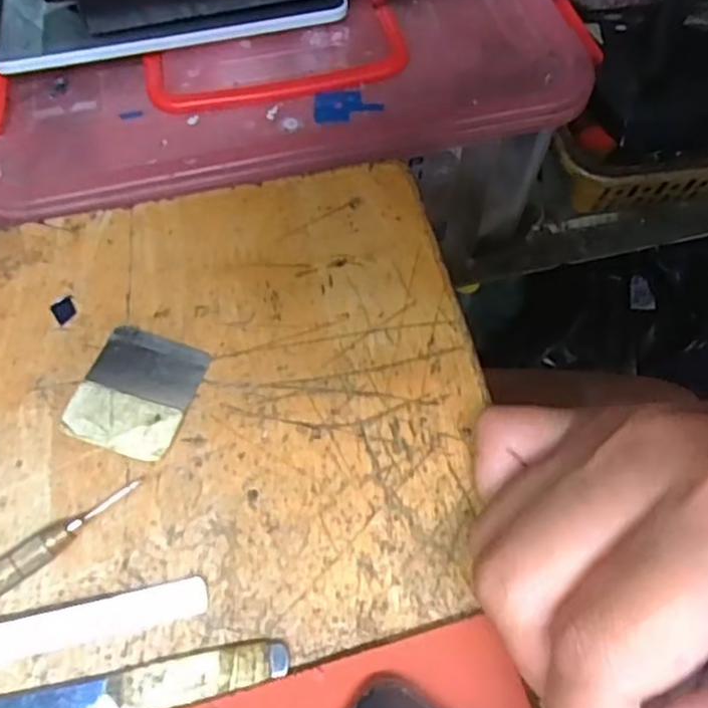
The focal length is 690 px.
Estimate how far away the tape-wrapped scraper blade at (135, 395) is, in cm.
22.4
